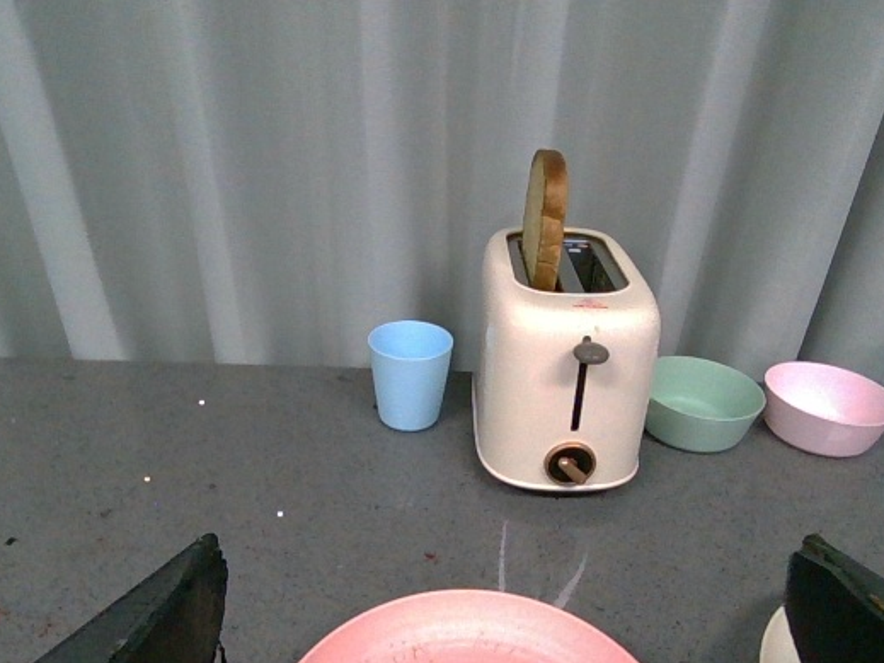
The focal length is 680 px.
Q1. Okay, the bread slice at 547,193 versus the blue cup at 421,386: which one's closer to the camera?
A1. The bread slice.

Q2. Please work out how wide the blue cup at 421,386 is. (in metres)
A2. 0.066 m.

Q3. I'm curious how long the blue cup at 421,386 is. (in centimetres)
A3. 10.3 cm.

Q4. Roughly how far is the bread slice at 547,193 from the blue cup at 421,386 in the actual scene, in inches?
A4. 7.7 in.

